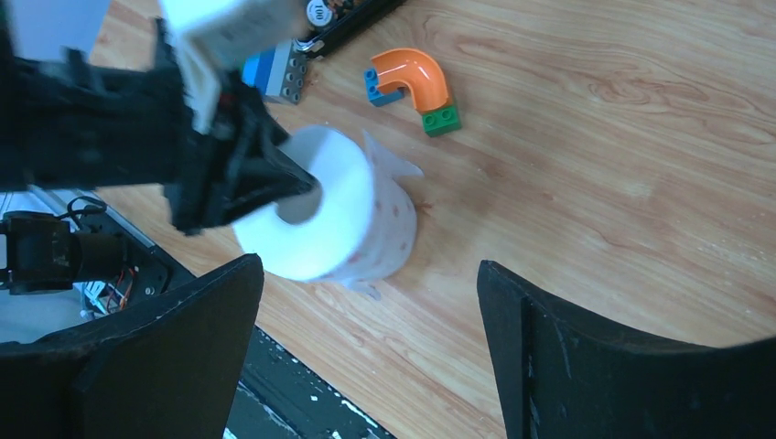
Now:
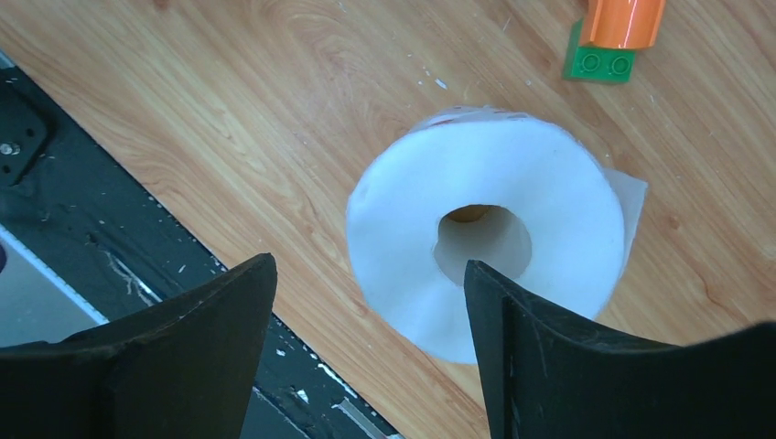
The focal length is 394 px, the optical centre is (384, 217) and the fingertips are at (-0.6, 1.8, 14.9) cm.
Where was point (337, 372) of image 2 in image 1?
[357, 405]
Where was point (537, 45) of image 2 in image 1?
[409, 126]
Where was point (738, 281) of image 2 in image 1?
[624, 221]
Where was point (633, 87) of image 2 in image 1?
[474, 124]
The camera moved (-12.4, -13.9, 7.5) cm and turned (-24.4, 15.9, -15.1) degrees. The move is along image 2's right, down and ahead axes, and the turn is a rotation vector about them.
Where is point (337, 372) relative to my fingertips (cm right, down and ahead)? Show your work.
Same point in image 1: (357, 405)
Lens distortion: small
Without the rotation = (357, 405) rotated by (24.4, -15.9, 15.1) degrees = (224, 204)
Disparity in y = 204 - 372 = -168 px
Pixels from centre = 204 - 217 = -13 px
Depth = (focal length * move down - pixels from centre * move ahead) / disparity = (394 * (-13.9) - (-13) * 7.5) / (-168) = (-5476.6 - (-97.5)) / (-168) = -5379.1 / (-168) = 32.0 cm
Right of the camera = (x - centre x) * depth / focal length = (337 - 384) * 32.0 / 394 = -3.8 cm
Down from the camera = (y - centre y) * depth / focal length = (372 - 217) * 32.0 / 394 = 12.6 cm
From the fingertips = (right, down, depth) - fingertips = (-3.8, 12.6, 32.0) - (-0.6, 1.8, 14.9) = (-3.2, 10.8, 17.1) cm
Between the fingers? no
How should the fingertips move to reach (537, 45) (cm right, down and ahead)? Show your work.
Same point in image 1: (409, 126)
Lens distortion: small
Without the rotation = (409, 126) rotated by (24.4, -15.9, 15.1) degrees = (346, -89)
Disparity in x = 346 - 537 = -191 px
Pixels from centre = 346 - 384 = -38 px
Depth = (focal length * move right - pixels from centre * move ahead) / disparity = (394 * (-12.4) - (-38) * 7.5) / (-191) = (-4885.6 - (-285)) / (-191) = -4600.6 / (-191) = 24.1 cm
Right of the camera: about 9.5 cm
Down from the camera: about -10.6 cm
From the fingertips = (right, down, depth) - fingertips = (9.5, -10.6, 24.1) - (-0.6, 1.8, 14.9) = (10.1, -12.4, 9.2) cm
Between the fingers? no
